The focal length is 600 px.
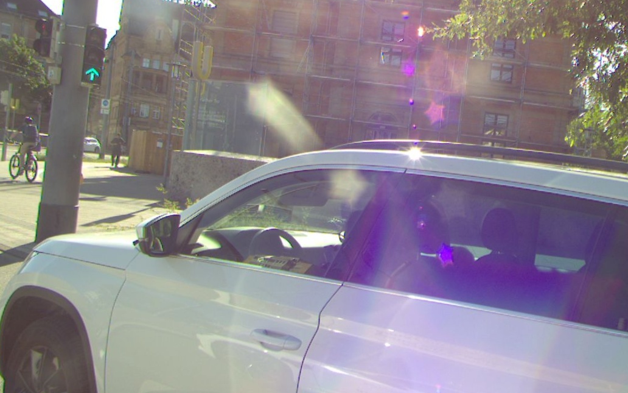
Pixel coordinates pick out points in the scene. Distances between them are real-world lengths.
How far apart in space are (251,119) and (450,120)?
12.4 metres

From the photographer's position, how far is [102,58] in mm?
9361

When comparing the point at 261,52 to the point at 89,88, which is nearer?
the point at 89,88

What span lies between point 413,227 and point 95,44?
27.6 ft

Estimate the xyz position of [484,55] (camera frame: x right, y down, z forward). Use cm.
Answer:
(175, -139, 596)

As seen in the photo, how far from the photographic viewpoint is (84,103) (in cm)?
962

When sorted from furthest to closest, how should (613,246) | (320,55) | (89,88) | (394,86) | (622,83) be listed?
(320,55) → (394,86) → (89,88) → (622,83) → (613,246)

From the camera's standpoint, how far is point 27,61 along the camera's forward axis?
255 ft

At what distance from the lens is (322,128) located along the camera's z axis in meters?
33.7

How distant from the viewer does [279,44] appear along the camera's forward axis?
34.3m

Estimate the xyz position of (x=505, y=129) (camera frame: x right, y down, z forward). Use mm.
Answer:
(10132, -3425, 30566)

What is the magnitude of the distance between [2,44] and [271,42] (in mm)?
54598

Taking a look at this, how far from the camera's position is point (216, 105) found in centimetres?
2542

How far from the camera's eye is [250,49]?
1353 inches

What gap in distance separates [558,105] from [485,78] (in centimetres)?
409

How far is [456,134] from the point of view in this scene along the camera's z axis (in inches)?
1205

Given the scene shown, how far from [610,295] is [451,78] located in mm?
29954

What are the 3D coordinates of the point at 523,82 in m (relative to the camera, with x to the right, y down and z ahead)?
(11.18, -5.88, 30.79)

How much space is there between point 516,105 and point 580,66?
28402mm

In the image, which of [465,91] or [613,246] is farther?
[465,91]

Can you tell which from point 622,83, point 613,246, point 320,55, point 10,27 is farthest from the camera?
point 10,27

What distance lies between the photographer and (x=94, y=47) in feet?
30.8

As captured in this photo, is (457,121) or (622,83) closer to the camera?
(622,83)
